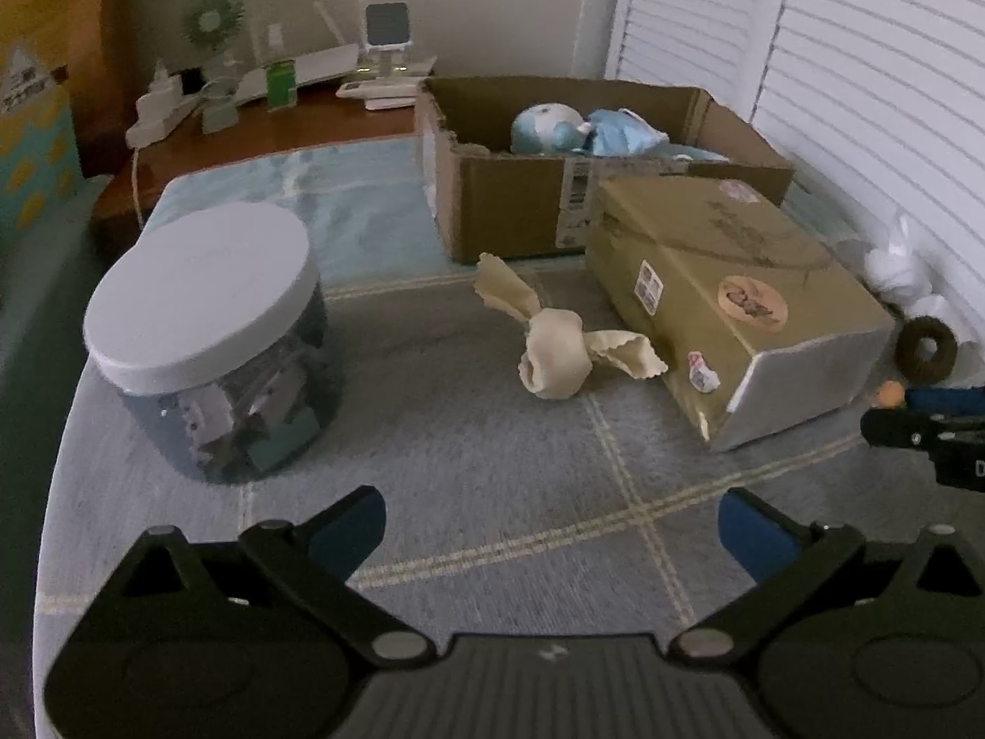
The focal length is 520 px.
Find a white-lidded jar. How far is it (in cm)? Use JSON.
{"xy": [209, 346], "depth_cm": 13.3}
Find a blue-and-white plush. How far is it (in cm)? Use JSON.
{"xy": [551, 129], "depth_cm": 30.2}
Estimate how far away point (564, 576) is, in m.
0.17
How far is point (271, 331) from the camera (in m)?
0.15
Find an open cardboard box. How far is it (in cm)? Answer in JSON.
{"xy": [513, 210], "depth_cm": 26.3}
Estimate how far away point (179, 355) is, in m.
0.13
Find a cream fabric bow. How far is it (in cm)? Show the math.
Pixel: (554, 346)
Endpoints: (529, 392), (572, 311)
Size in the image = √((572 - 529)² + (392 - 311)²) = 92 px
Actual size ≈ 3.8 cm
Distance from the camera = focal length · actual size / size in the image = 520 · 3.8 / 92 = 21.5 cm
